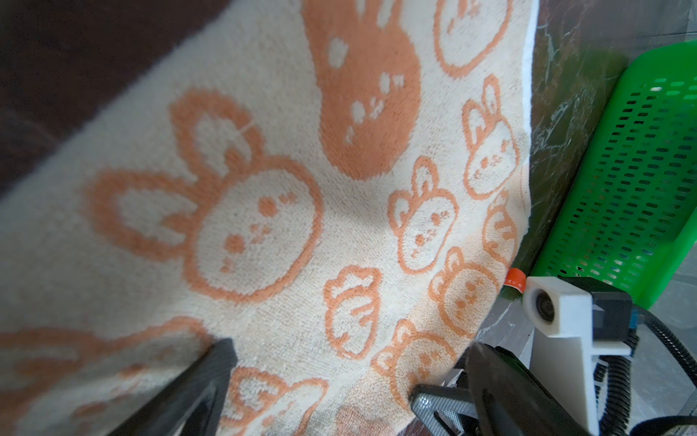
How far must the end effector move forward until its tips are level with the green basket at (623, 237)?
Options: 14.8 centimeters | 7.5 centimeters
14.8 centimeters
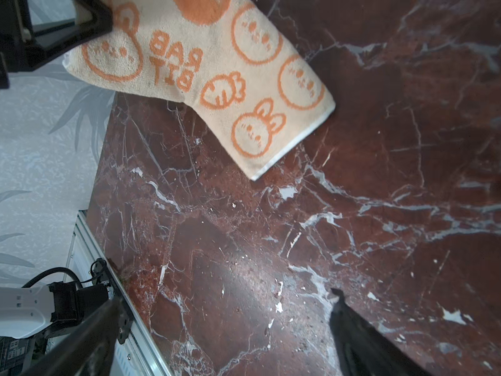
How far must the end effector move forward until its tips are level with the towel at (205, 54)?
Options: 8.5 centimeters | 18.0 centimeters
18.0 centimeters
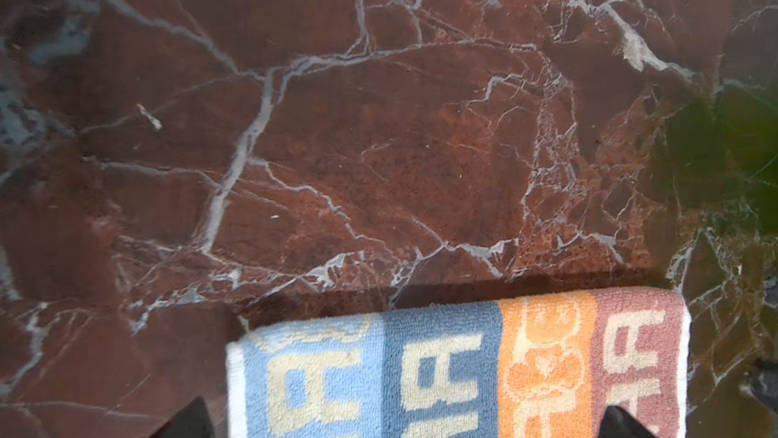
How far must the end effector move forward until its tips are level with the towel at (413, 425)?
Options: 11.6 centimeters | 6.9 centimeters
6.9 centimeters
